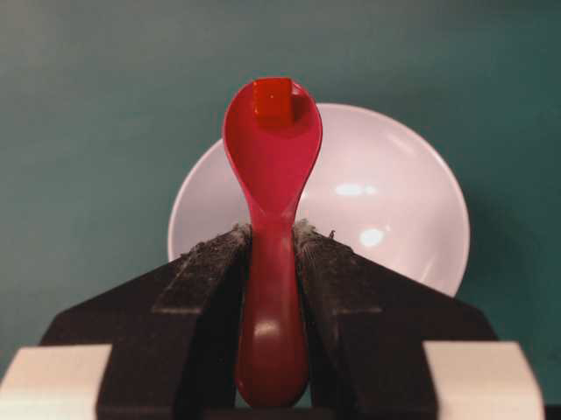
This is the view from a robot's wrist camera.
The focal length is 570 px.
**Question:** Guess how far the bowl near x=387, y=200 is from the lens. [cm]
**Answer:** 34.2cm

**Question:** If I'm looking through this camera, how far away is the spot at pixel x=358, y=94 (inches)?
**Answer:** 16.4in

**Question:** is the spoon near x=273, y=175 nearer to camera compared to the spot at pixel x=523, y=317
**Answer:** yes

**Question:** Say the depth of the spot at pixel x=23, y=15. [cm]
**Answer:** 50.6cm

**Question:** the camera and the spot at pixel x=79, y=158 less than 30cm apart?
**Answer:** no

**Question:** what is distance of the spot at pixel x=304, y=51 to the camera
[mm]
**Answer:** 445mm

